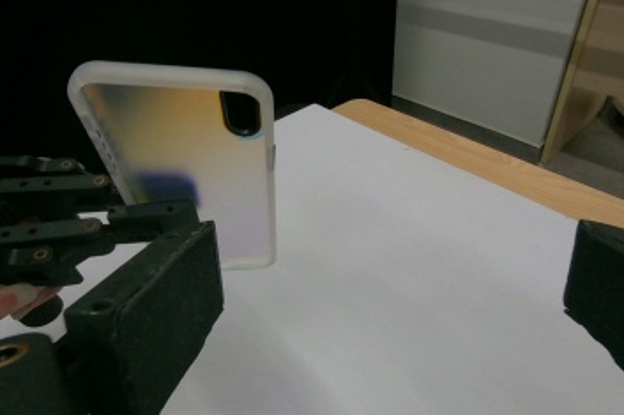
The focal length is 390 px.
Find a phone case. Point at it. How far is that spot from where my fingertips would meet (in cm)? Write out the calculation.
Where the fingertips would meet: pixel (390, 233), depth ≈ 11.2 cm
Phone case: pixel (177, 119), depth ≈ 16.3 cm
Forward = object depth - fingertip depth = 16.3 - 11.2 = 5.1 cm
Right of the fingertips ≈ -8.6 cm
Down from the fingertips ≈ -4.6 cm
Distance = sqrt(forward^2 + right^2 + down^2) = sqrt(5.1^2 + (-8.6)^2 + (-4.6)^2) = 11.0 cm
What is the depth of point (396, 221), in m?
0.400
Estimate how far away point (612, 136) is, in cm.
165.9
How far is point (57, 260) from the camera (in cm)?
17.2
